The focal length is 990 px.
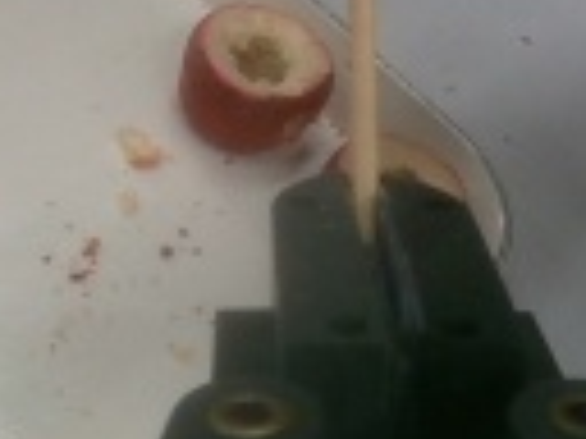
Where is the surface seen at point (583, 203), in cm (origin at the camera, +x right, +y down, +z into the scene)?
(7.0, -0.4, 24.1)

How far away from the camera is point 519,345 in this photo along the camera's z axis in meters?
0.082

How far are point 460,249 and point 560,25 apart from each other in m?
0.208

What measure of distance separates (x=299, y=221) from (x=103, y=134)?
0.102 meters

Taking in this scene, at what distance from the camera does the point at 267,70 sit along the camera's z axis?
207 mm

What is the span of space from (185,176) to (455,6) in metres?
0.113

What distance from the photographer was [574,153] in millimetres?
252

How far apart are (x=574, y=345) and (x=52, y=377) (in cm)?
11.0

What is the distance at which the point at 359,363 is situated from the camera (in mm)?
80

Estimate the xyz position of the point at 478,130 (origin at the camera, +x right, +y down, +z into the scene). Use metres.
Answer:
(0.045, -0.022, 0.244)

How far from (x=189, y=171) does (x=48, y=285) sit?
1.61 inches

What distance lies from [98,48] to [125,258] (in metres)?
0.055

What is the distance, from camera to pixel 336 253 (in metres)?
0.095

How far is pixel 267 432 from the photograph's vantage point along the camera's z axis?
2.79 inches

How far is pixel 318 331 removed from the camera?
82 mm

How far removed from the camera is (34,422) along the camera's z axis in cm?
15.5

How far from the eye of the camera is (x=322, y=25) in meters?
0.220

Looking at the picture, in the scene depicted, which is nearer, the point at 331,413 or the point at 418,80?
the point at 331,413

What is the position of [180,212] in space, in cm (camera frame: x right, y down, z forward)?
(-2.2, -0.1, 19.2)

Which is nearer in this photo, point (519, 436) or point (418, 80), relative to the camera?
point (519, 436)
